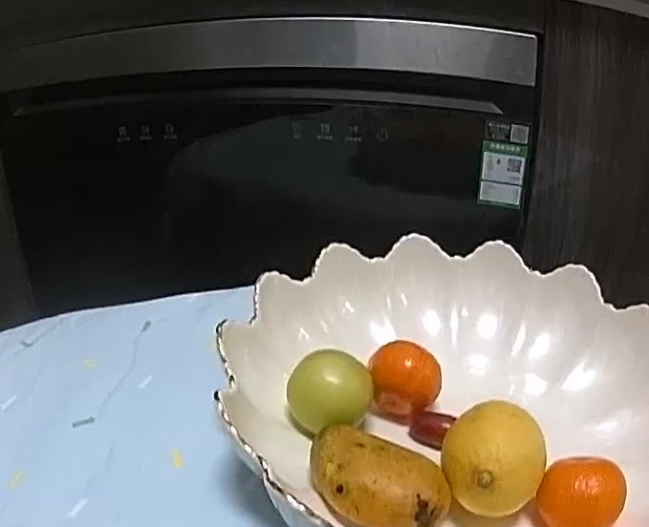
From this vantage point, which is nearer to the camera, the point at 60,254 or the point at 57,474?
the point at 57,474

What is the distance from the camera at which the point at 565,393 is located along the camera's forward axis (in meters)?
0.359

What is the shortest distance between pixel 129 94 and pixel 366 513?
0.492 meters

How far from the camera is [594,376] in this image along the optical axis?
1.166ft

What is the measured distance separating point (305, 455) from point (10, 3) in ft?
1.867

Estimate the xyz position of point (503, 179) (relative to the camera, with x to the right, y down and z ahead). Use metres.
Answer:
(0.175, -0.087, 0.558)

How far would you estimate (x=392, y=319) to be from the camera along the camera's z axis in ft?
1.308

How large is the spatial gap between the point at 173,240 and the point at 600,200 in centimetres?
45.8

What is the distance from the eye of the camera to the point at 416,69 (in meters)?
0.526

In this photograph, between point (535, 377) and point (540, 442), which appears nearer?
point (540, 442)

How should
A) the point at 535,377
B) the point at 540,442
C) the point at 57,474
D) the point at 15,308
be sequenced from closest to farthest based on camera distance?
the point at 540,442
the point at 57,474
the point at 535,377
the point at 15,308

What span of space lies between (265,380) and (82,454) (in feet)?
0.381

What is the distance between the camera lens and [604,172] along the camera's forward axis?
535mm

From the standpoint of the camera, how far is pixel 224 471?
0.994 ft

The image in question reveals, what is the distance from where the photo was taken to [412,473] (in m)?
0.251

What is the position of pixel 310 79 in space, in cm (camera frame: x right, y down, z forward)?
(-0.9, -17.8, 54.8)

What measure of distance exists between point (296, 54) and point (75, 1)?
0.783 feet

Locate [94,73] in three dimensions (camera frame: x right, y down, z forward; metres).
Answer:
(-0.231, -0.211, 0.568)

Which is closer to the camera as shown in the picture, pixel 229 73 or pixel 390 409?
pixel 390 409

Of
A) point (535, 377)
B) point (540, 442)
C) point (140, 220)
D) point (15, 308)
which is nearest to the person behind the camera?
point (540, 442)

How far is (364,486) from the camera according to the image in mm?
246

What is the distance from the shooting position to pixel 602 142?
1.716ft

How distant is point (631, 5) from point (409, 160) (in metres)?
0.277
